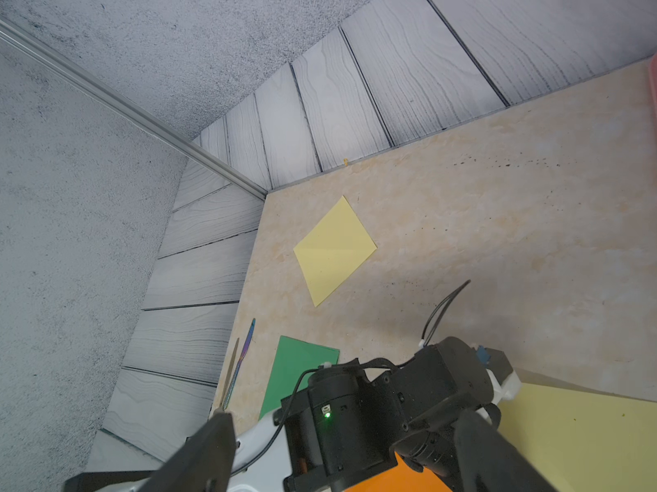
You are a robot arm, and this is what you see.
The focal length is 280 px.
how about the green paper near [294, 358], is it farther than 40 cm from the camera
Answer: yes
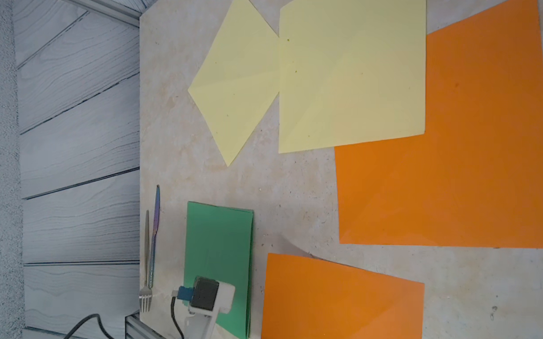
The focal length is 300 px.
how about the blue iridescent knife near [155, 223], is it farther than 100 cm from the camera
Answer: no
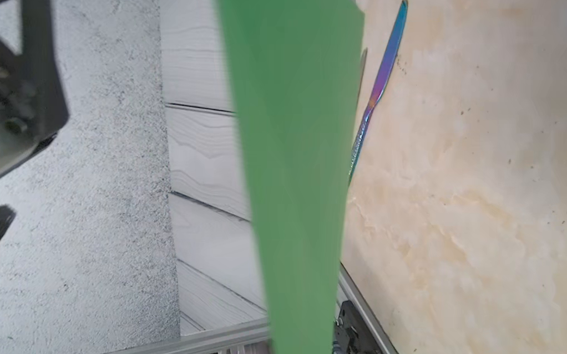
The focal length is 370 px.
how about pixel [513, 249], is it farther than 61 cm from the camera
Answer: no
